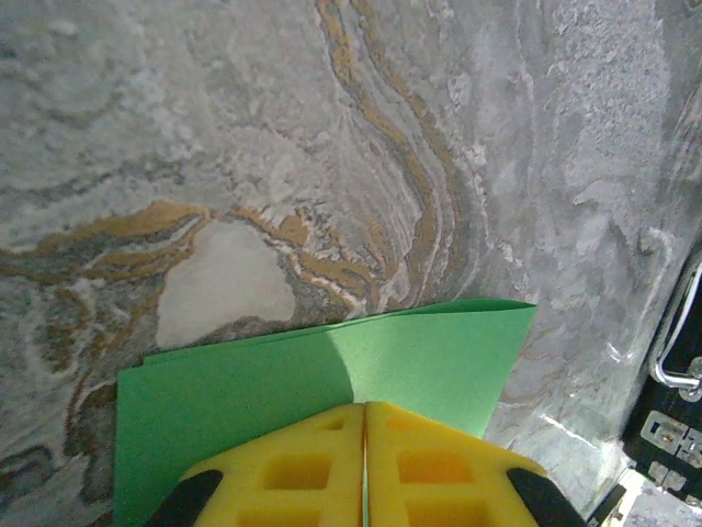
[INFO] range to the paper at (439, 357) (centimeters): 10.3
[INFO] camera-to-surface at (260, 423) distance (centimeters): 7.3
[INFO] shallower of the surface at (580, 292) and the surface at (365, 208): surface at (365, 208)
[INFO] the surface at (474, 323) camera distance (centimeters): 10.9
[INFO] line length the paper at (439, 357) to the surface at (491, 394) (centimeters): 3.8
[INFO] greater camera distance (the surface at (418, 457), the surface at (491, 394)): surface at (491, 394)
